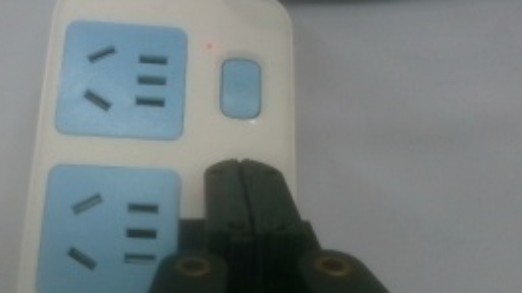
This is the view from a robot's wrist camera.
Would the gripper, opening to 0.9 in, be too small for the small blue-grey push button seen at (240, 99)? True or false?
false
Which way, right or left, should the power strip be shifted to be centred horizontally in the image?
right
